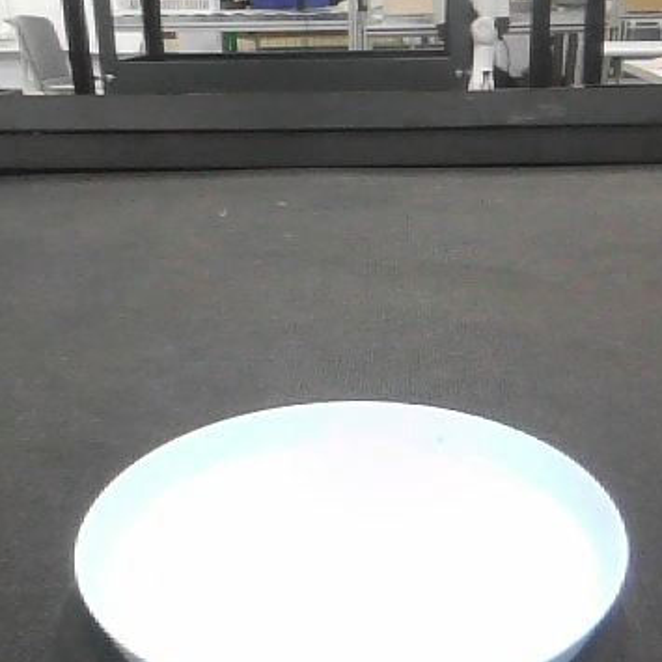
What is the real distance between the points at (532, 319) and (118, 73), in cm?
144.1
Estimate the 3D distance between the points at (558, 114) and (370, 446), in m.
0.696
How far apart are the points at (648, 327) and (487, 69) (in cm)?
277.8
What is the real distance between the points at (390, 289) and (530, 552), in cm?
33.2
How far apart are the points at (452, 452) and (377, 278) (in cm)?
28.2
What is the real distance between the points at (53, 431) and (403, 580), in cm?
20.5
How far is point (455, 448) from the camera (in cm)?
38.7
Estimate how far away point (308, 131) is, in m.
1.005
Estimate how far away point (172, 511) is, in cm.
35.2
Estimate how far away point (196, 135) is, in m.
1.013
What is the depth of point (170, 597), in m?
0.305
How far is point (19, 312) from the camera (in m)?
0.594
